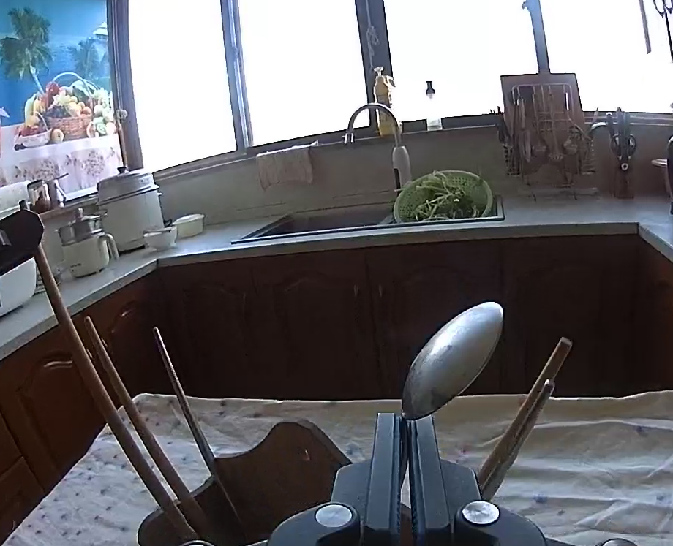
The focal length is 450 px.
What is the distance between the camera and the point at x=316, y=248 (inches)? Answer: Depth: 48.0 inches.
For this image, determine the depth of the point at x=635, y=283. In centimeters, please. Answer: I'd say 96.3 centimeters.
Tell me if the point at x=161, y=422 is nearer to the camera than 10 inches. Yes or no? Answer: no
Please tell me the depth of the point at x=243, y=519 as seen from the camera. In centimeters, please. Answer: Estimated at 22.0 centimeters.
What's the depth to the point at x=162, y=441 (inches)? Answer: The camera is 19.5 inches from the point at x=162, y=441.
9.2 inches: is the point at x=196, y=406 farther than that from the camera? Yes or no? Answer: yes
